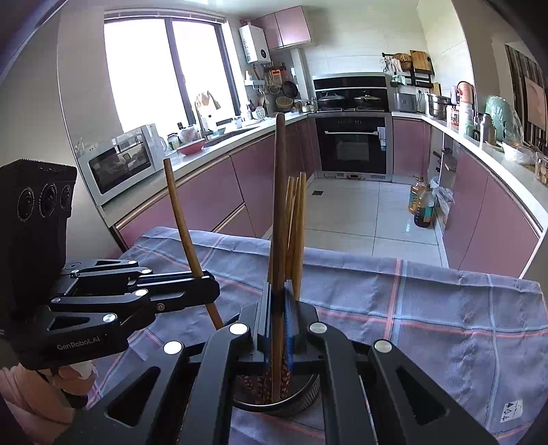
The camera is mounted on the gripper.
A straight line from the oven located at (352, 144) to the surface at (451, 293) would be 7 ft long.
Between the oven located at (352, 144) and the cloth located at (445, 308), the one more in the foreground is the cloth.
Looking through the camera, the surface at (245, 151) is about 4 ft away.
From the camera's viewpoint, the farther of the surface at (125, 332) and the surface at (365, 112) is the surface at (365, 112).
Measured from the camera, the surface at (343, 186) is 7 ft away.
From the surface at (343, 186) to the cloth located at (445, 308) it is 7 ft.
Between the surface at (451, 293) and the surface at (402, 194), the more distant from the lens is the surface at (402, 194).
